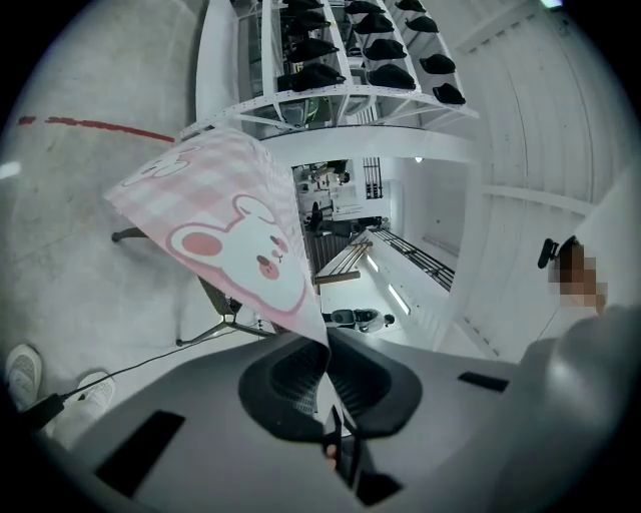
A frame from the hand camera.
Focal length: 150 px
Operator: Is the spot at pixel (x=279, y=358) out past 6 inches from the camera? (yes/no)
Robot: no
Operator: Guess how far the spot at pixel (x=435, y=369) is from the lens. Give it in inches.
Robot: ~1.9 inches
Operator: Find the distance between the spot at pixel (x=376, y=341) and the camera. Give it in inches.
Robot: ~3.1 inches
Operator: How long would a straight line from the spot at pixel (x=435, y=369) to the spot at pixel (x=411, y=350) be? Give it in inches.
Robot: ~0.7 inches
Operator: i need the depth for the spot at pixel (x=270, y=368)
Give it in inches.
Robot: ~2.3 inches
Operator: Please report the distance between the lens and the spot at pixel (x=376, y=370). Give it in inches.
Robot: ~2.4 inches
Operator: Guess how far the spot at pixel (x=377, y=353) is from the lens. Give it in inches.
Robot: ~2.6 inches
